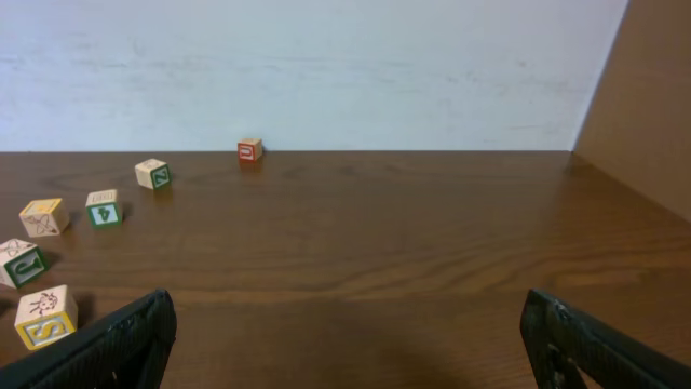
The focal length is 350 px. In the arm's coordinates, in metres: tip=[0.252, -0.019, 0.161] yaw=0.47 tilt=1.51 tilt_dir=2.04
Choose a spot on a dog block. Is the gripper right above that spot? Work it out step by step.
Dog block: at (44, 216)
Spot straight below the gripper: below the image
Gap right in the image ≈ -0.315 m
Gap up in the image ≈ 0.244 m
Image right, in the arm's axes = (cos(yaw), sin(yaw)) = (cos(0.47), sin(0.47)) = (0.892, 0.453)
Image up, in the arm's axes = (-sin(yaw), cos(yaw)) = (-0.453, 0.892)
Move = gap right × image right + gap up × image up = -0.315 × (0.892, 0.453) + 0.244 × (-0.453, 0.892) = (-0.392, 0.075) m
New position = tip + move = (0.252, -0.019) + (-0.392, 0.075) = (-0.140, 0.056) m
Length of the move = √((-0.392)² + 0.075²) = 0.399 m
Lined up (within 0.02 m)? 0.399 ≥ 0.02, so no
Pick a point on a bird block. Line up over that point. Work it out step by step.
Bird block: at (23, 260)
Spot straight below the gripper: below the image
Gap right in the image ≈ -0.290 m
Gap up in the image ≈ 0.181 m
Image right, in the arm's axes = (cos(yaw), sin(yaw)) = (cos(0.47), sin(0.47)) = (0.892, 0.453)
Image up, in the arm's axes = (-sin(yaw), cos(yaw)) = (-0.453, 0.892)
Move = gap right × image right + gap up × image up = -0.290 × (0.892, 0.453) + 0.181 × (-0.453, 0.892) = (-0.341, 0.030) m
New position = tip + move = (0.252, -0.019) + (-0.341, 0.030) = (-0.089, 0.011) m
Length of the move = √((-0.341)² + 0.030²) = 0.342 m
Lined up before the move (within 0.02 m)? 0.342 ≥ 0.02, so no
